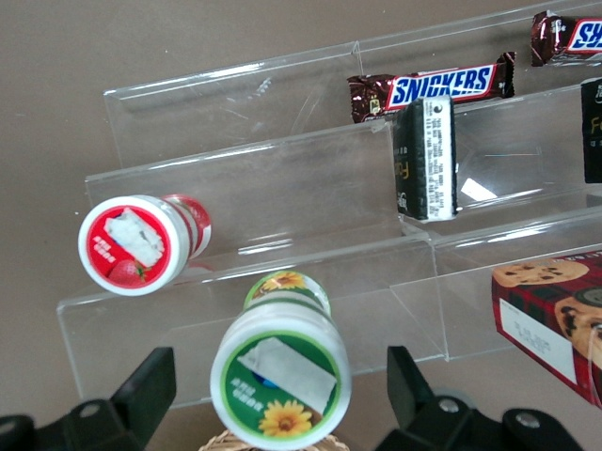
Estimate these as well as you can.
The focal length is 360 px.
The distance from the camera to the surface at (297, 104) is 35cm.
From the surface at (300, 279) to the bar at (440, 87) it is 21cm.
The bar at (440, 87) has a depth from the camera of 30cm.
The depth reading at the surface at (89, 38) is 34cm.
